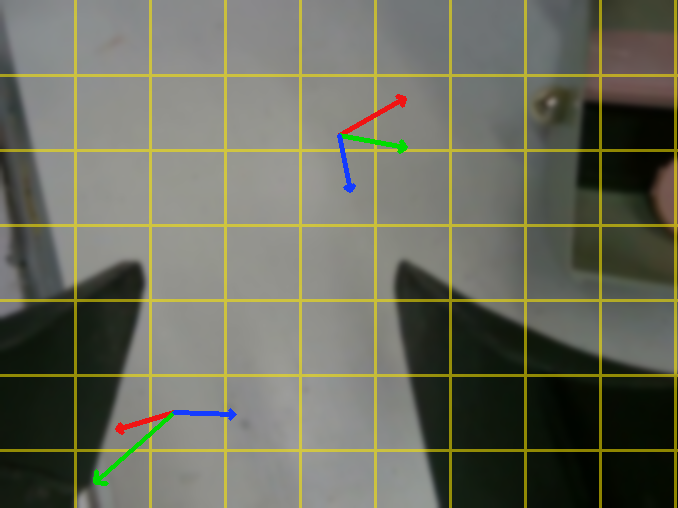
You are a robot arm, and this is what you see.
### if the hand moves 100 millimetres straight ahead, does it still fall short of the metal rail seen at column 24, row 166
Yes.

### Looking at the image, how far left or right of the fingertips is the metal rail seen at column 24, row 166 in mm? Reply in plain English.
The lateral move that lines the hand up with the metal rail seen at column 24, row 166 is 239 millimetres to the left.

